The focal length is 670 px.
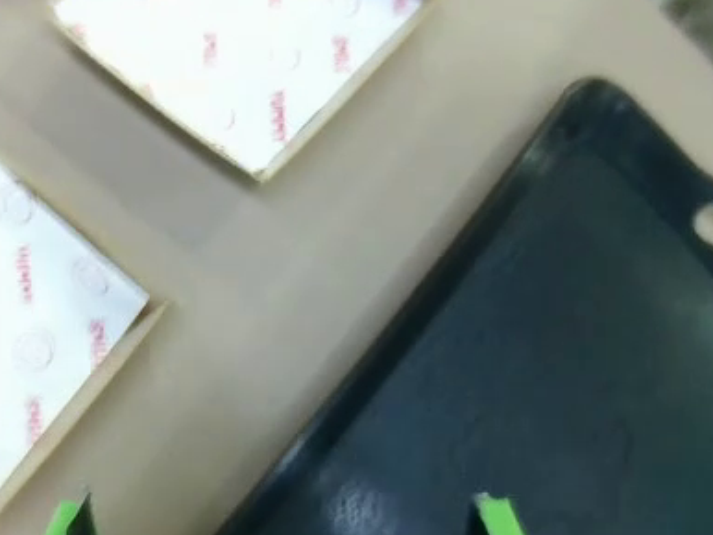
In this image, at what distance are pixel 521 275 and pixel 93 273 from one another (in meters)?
0.194

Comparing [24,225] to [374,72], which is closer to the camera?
[24,225]

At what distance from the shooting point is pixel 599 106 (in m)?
0.323

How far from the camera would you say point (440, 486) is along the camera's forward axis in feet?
0.941

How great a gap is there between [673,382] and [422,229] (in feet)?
0.517

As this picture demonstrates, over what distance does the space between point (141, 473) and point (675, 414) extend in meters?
0.268

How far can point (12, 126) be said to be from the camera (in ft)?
0.909

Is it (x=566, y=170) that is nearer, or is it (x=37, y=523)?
(x=37, y=523)

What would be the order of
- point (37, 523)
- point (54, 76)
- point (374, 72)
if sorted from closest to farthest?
point (37, 523) → point (54, 76) → point (374, 72)

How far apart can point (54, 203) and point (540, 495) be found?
10.27 inches

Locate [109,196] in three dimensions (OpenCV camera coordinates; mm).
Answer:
(-108, -33, 282)

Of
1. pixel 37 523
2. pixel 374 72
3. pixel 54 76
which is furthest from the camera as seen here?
pixel 374 72

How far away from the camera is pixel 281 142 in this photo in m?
0.302

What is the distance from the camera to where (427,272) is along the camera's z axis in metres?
0.280

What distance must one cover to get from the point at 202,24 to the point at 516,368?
0.716ft

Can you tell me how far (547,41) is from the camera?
0.348 metres

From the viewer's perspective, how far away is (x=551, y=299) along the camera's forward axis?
315mm

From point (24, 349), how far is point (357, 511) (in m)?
0.161

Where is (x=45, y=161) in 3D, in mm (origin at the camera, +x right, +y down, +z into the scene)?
(-139, -50, 278)

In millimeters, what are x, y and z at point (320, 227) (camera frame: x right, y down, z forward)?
(-16, -18, 301)

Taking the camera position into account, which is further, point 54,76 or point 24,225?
point 54,76

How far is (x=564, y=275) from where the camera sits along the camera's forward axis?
1.045ft

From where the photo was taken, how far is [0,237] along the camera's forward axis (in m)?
0.257
